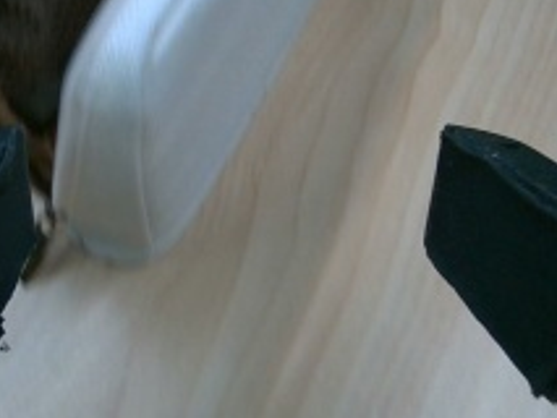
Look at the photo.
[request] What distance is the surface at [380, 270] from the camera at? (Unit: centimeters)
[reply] 20
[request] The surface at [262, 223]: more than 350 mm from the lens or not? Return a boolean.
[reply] False
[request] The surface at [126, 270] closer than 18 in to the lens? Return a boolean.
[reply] True
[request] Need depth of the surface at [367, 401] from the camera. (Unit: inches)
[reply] 7
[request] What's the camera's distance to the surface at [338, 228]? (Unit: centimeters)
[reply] 21
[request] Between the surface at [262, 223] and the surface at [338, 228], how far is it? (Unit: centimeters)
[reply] 3
